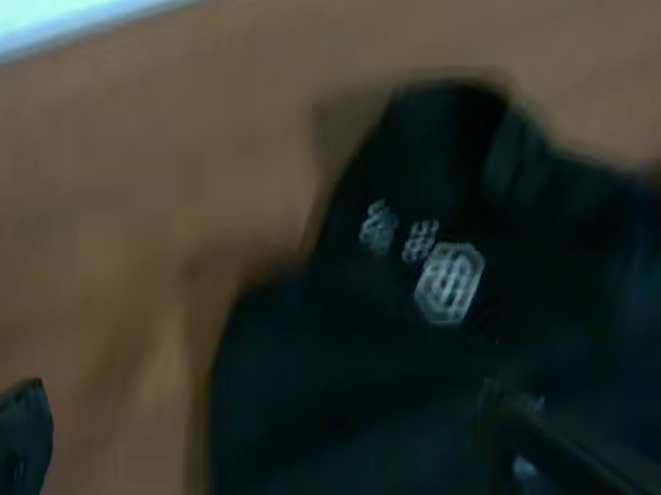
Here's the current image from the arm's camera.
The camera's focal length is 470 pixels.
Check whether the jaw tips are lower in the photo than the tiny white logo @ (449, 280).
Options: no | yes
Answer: yes
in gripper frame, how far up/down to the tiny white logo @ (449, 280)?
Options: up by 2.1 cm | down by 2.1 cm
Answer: down by 2.1 cm
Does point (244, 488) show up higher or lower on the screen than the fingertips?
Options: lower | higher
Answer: lower
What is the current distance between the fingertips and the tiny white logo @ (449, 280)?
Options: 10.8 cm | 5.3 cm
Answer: 10.8 cm
